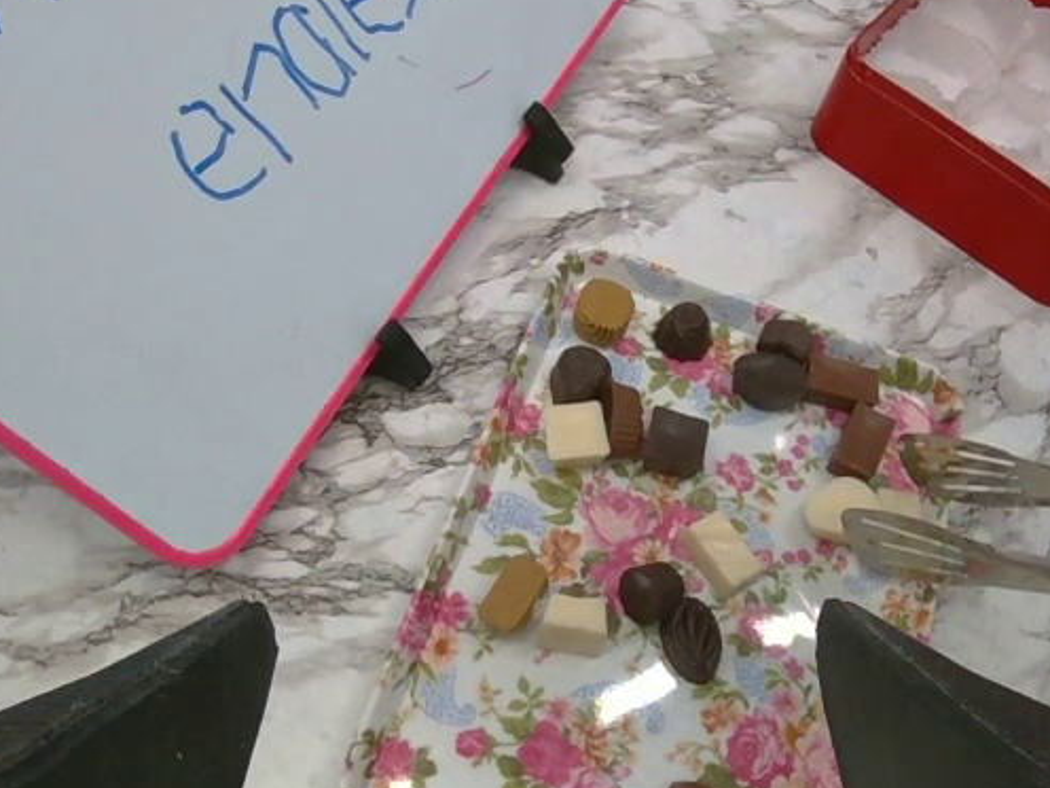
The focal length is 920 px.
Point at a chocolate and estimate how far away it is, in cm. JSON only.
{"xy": [767, 375], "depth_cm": 43.3}
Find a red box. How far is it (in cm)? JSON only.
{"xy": [885, 134], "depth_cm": 49.8}
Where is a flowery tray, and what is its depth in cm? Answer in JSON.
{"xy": [519, 757], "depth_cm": 36.5}
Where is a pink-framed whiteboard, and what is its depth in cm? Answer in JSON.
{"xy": [106, 198], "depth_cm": 31.5}
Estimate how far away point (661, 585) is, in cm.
37.3
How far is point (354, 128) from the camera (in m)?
0.39
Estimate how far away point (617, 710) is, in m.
0.38
